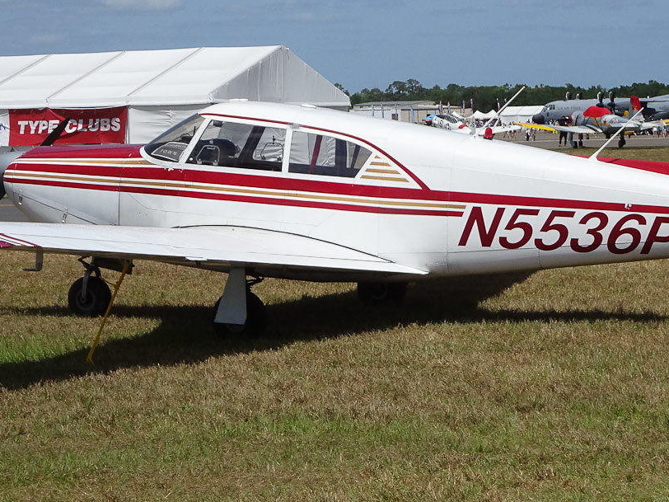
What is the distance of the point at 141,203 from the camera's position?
9958 millimetres

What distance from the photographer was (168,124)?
91.6ft

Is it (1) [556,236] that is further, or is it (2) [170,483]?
(1) [556,236]

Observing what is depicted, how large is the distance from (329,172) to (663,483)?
4.80 m

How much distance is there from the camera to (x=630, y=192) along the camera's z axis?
863cm

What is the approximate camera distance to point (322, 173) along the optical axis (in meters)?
9.36

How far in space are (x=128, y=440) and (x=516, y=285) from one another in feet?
20.5

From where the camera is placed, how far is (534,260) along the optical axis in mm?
8947

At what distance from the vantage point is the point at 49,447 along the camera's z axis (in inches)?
254

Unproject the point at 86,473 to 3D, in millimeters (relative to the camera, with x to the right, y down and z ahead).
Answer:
(-1420, 1275, 5930)

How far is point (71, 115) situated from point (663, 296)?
70.2 ft

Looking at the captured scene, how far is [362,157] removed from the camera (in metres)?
9.30

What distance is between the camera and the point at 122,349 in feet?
30.2

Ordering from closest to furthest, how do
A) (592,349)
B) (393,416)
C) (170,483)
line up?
(170,483)
(393,416)
(592,349)

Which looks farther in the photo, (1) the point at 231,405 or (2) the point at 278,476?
(1) the point at 231,405

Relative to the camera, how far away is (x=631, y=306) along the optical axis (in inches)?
407

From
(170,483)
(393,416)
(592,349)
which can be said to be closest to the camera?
(170,483)

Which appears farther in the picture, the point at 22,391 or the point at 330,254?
the point at 330,254

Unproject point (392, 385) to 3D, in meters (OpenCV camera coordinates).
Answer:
(0.43, 0.99, 7.51)

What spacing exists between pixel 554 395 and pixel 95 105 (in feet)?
77.2

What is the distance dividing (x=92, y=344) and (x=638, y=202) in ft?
16.1

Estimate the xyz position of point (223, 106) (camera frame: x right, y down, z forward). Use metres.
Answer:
(-1.08, -1.41, 9.97)

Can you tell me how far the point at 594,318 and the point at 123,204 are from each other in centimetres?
472
